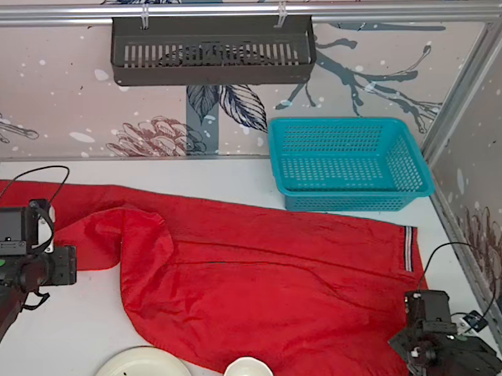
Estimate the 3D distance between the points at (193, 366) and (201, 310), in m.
0.122
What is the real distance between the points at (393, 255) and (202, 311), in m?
0.449
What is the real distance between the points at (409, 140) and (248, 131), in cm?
39.8
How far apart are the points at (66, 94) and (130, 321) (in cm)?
58.8
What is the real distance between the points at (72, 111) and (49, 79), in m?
0.105
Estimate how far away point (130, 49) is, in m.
0.974
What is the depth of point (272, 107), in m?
1.185
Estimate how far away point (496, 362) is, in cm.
58.5
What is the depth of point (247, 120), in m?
1.224
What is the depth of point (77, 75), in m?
1.116
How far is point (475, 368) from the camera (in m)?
0.573
